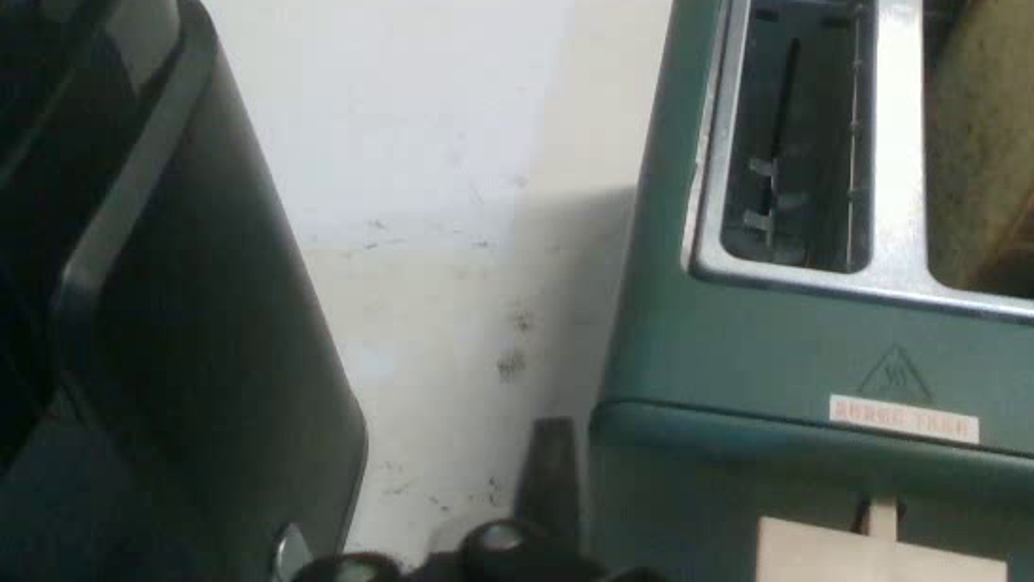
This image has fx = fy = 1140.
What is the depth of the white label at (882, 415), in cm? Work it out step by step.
Real size: about 3.0 cm
Endpoints: (828, 406), (978, 431)
Apparent size = sqrt((978 - 828)^2 + (431 - 406)^2) = 152 px
Depth = focal length * real size / apparent size = 1140 * 3.0 / 152 = 22.5 cm
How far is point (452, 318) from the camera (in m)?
0.447
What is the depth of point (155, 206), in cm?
24.0
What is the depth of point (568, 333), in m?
0.444
